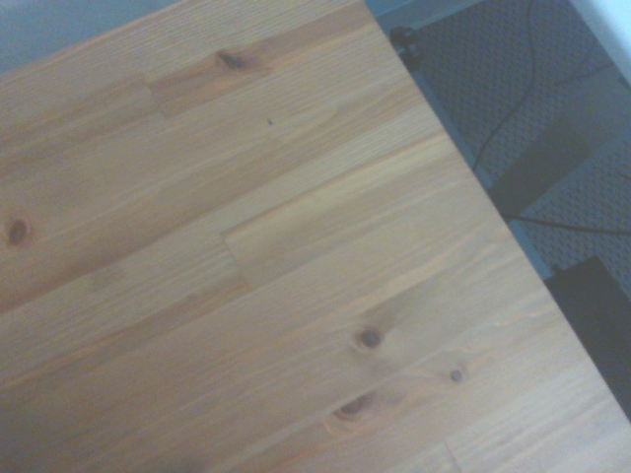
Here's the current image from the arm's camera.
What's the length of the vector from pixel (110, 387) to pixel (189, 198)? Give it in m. Around 0.139 m, point to point.
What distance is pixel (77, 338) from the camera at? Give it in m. Estimated at 0.397 m.
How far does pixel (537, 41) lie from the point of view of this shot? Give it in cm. I'd say 147.4 cm.
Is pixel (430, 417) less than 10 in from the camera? nope
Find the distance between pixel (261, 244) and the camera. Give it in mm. The camera is 422 mm from pixel (261, 244).
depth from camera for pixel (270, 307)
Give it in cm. It's about 41.0 cm away.
